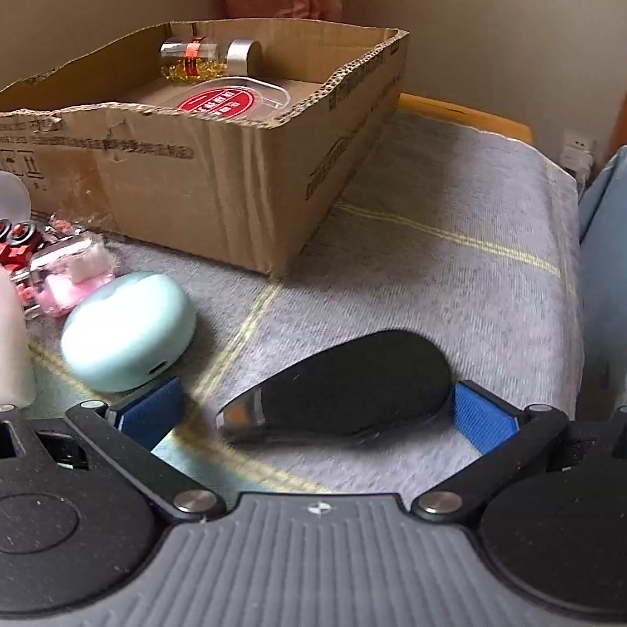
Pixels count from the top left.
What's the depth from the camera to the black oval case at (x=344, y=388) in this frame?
approx. 13.2 cm
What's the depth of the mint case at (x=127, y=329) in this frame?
approx. 14.3 cm
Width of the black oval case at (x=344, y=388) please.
approx. 3.3 cm
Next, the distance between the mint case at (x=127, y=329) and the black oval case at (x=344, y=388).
approx. 8.3 cm
